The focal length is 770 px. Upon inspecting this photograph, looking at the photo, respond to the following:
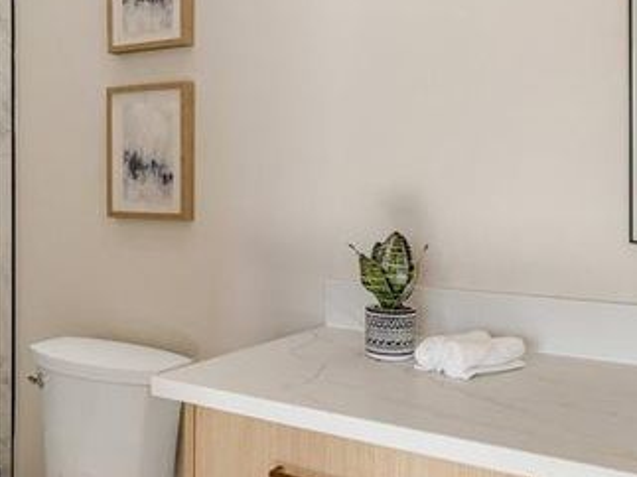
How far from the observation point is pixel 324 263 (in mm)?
1711

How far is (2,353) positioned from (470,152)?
159 cm

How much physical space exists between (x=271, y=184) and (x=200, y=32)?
0.42 m

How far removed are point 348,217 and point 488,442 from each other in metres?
0.77

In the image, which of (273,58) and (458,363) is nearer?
(458,363)

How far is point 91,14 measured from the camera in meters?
2.04

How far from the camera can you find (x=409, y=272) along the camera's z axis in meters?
1.43

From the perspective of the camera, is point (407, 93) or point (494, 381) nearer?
point (494, 381)

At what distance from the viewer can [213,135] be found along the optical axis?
185 centimetres

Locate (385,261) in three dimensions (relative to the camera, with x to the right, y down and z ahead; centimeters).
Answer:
(12, 4, 144)

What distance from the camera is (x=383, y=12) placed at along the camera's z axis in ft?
5.22

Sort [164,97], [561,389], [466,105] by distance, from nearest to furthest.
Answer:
[561,389]
[466,105]
[164,97]

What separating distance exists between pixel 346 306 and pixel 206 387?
0.52m

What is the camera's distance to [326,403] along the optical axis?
113 centimetres

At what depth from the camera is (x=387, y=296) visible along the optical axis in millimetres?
1421

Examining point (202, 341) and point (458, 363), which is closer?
point (458, 363)

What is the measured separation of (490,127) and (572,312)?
37 centimetres

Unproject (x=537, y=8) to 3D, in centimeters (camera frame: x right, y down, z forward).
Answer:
(40, -43, 143)

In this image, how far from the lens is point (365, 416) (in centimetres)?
107

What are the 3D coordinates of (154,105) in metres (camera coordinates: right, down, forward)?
(-0.42, -0.34, 1.91)

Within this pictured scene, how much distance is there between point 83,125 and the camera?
82.0 inches

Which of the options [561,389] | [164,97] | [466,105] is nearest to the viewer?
[561,389]

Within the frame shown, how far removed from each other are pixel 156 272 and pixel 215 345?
25cm
